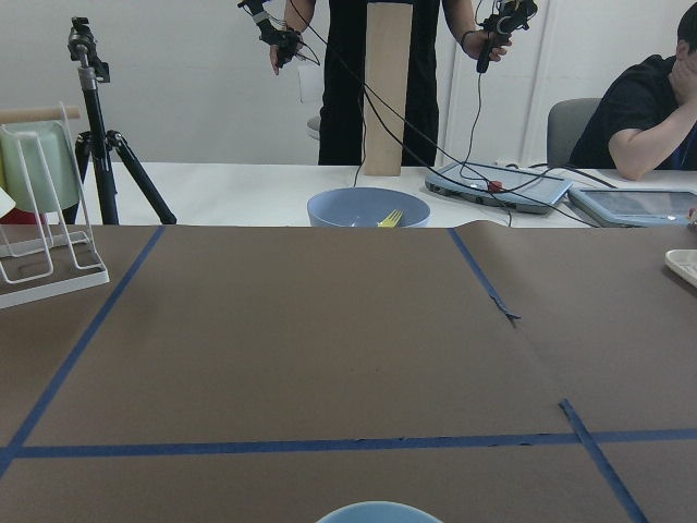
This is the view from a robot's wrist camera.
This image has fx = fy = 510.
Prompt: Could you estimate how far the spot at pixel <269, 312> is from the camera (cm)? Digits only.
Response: 50.5

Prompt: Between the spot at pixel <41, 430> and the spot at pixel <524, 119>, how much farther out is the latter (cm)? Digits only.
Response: 219.4

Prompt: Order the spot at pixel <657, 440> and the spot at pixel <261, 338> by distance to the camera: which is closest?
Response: spot at pixel <657, 440>

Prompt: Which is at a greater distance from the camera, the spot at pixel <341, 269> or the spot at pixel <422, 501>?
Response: spot at pixel <341, 269>

